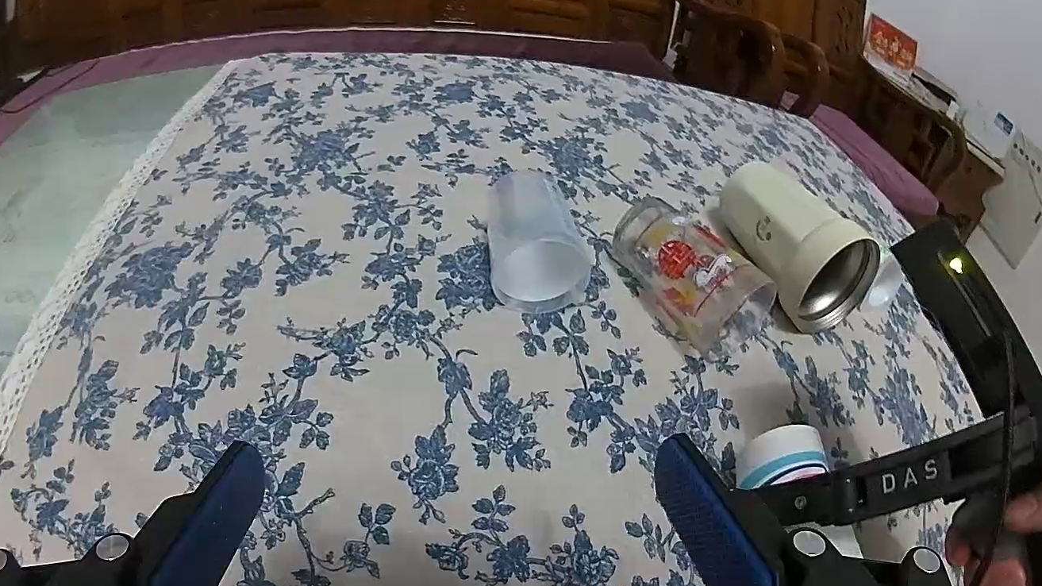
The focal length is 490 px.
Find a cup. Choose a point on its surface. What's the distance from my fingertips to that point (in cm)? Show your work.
Where the fingertips would meet: pixel (460, 432), depth ≈ 13.1 cm
Cup: pixel (539, 254), depth ≈ 28.0 cm
Ahead = object depth − fingertip depth = 28.0 − 13.1 = 14.9 cm
Right of the fingertips ≈ 4.5 cm
Down from the fingertips ≈ -6.4 cm
Distance = √(ahead² + right² + down²) = √(14.9² + 4.5² + (-6.4)²) = 16.8 cm
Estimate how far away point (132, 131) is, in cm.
45.3
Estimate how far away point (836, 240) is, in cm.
25.7
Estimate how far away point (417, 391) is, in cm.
25.6
